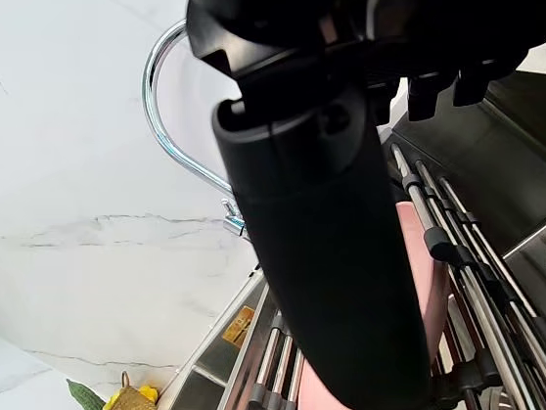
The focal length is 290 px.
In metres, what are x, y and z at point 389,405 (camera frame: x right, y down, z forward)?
(0.028, 0.047, 0.067)

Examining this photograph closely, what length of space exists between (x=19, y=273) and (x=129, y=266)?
0.214 metres

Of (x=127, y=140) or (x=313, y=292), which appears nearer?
(x=313, y=292)

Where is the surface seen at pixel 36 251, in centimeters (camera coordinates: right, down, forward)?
(-43.2, 8.7, 56.9)

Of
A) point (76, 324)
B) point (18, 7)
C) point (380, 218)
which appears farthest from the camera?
point (76, 324)

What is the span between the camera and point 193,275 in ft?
1.896

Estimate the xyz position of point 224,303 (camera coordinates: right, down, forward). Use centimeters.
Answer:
(-9.7, 20.0, 60.1)

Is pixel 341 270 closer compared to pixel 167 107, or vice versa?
pixel 341 270

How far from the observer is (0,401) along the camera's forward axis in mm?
663

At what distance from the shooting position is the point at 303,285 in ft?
0.196

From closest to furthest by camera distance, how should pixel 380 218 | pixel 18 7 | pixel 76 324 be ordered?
pixel 380 218, pixel 18 7, pixel 76 324

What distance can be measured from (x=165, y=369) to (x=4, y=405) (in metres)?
0.359

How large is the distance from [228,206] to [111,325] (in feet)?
1.221

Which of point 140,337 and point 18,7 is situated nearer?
point 18,7

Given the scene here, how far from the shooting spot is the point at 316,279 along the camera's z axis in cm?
5.9

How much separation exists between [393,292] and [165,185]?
500 millimetres

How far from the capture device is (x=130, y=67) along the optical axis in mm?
450

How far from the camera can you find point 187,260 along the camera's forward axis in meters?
0.566

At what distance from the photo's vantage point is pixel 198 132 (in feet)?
1.571

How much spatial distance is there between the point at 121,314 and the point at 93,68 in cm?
45.5

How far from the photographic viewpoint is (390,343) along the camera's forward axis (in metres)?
0.064

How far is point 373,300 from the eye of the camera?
0.061m

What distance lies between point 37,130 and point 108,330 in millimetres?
405
